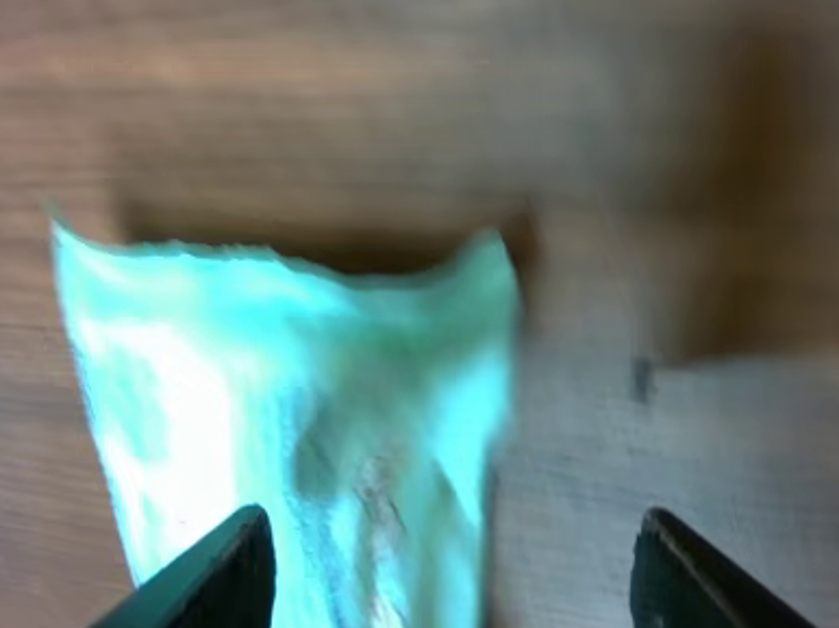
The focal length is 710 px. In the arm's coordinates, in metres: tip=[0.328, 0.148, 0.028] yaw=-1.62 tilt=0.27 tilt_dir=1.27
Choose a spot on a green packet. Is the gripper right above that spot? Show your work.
Green packet: pixel (294, 385)
Where the gripper would land: (500, 416)
Error right in the picture ≈ -0.036 m
Error up in the picture ≈ 0.004 m
Picture right, in the arm's axes = (cos(yaw), sin(yaw)) = (cos(-1.62), sin(-1.62)) = (-0.049, -0.999)
Picture up, in the arm's axes = (-sin(yaw), cos(yaw)) = (0.999, -0.049)
Move = error right × picture right + error up × picture up = -0.036 × (-0.049, -0.999) + 0.004 × (0.999, -0.049) = (0.006, 0.036) m
Target = tip + move = (0.328, 0.148) + (0.006, 0.036) = (0.334, 0.184) m
Distance to move = √(0.006² + 0.036²) = 0.036 m
Lined up (within 0.02 m)? 0.036 ≥ 0.02, so no
